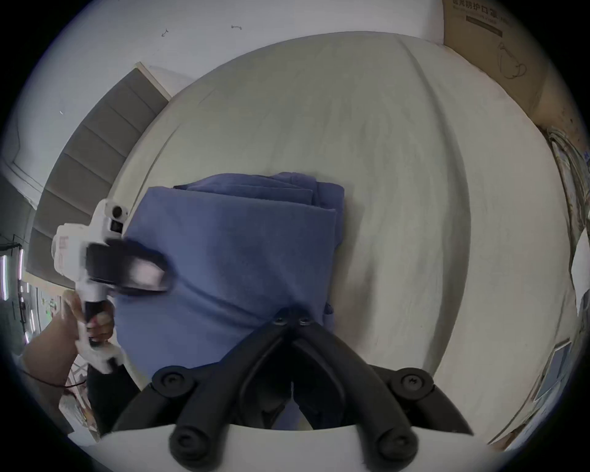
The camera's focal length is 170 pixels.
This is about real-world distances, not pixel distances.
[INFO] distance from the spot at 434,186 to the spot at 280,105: 20 centimeters
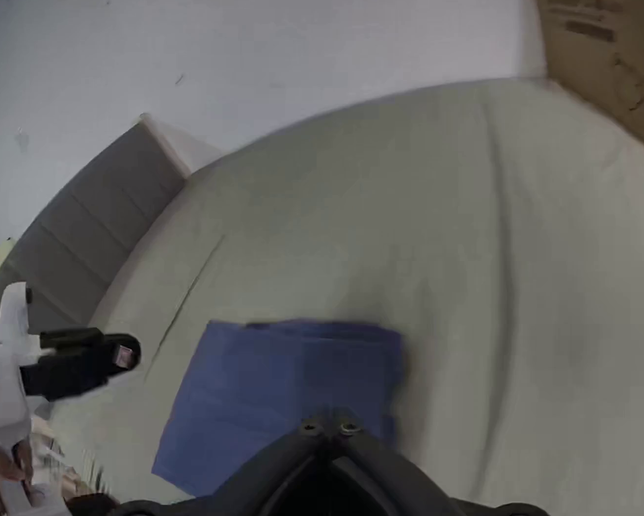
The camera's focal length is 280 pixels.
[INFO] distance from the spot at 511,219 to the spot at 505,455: 26 centimeters
